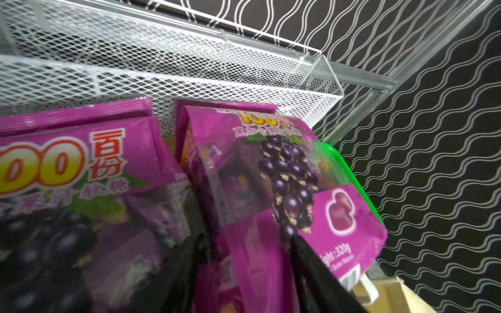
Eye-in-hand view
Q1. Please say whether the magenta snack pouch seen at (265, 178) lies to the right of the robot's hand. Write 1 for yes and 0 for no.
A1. 1

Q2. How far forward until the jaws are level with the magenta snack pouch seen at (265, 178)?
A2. Roughly 0.029 m.

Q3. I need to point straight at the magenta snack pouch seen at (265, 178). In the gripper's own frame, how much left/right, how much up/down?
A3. Right: 0.013 m, up: 0.021 m.

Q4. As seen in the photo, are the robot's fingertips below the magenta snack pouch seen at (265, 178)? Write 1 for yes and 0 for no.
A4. 1.

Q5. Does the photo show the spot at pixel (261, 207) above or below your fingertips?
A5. Above.

